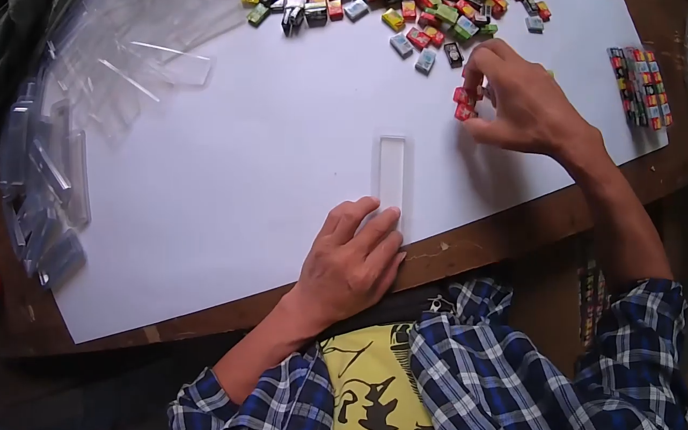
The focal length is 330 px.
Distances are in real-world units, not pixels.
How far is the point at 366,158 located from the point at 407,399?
0.25 meters

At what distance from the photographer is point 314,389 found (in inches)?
9.38

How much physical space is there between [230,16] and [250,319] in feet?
1.25

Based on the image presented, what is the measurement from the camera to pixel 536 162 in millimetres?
364

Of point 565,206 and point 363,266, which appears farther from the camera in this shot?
point 565,206

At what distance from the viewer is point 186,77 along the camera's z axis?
0.35 meters

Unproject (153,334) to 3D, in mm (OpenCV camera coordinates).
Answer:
(-275, 168, 397)

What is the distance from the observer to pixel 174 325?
0.39 metres

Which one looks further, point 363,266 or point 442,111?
point 442,111

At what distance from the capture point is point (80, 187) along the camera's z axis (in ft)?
1.19

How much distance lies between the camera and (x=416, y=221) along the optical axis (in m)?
0.37

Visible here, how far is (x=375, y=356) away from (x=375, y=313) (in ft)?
0.28

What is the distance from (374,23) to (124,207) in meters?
0.40

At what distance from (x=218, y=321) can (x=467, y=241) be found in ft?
1.08

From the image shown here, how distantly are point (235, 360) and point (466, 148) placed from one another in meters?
0.36

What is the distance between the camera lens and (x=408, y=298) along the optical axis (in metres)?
0.38

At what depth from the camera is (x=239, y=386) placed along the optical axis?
313 millimetres

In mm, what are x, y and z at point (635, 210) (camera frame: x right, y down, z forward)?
(283, -7, 230)

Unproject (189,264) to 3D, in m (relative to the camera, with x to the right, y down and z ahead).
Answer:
(-0.195, 0.062, 0.383)

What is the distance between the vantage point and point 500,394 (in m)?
0.21
